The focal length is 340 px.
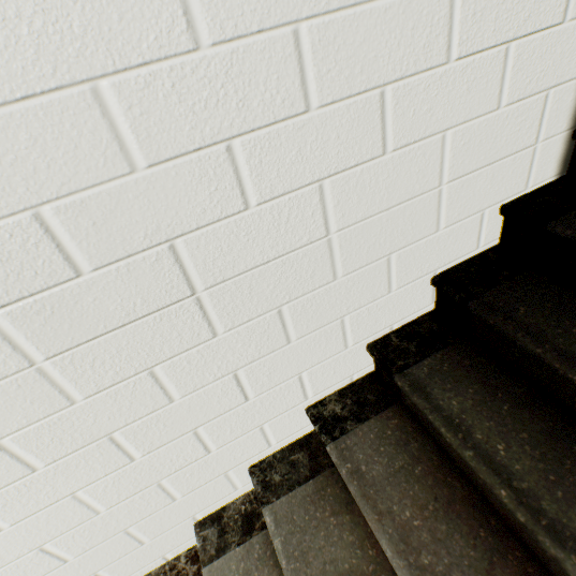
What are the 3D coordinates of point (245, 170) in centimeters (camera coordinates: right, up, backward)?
(-10, 27, -77)

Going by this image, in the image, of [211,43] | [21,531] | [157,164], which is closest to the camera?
[211,43]

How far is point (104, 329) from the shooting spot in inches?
33.0

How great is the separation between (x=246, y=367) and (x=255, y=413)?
25cm

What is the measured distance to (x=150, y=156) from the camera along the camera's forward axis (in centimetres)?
68

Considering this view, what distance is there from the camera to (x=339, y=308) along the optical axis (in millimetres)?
1153

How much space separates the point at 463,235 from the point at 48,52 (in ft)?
4.08

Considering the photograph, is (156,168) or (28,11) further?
(156,168)

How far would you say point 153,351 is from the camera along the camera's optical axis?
932 mm

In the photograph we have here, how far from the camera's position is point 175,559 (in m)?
1.54

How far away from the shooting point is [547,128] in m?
1.12

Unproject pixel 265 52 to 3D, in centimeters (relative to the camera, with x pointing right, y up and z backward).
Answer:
(-4, 47, -66)

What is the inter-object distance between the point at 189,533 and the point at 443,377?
1247 mm

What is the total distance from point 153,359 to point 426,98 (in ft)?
3.29

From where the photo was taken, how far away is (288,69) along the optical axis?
2.29 feet

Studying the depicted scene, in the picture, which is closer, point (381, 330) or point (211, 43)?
point (211, 43)

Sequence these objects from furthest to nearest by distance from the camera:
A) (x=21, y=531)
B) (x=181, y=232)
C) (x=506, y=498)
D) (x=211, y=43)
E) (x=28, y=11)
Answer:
1. (x=21, y=531)
2. (x=506, y=498)
3. (x=181, y=232)
4. (x=211, y=43)
5. (x=28, y=11)

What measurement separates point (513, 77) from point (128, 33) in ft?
3.28

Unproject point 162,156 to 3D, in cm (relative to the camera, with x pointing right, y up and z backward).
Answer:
(-26, 27, -69)

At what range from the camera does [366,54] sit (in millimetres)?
747

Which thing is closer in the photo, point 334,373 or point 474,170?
point 474,170

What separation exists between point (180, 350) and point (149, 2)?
0.78m

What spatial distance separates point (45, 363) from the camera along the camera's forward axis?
2.69ft
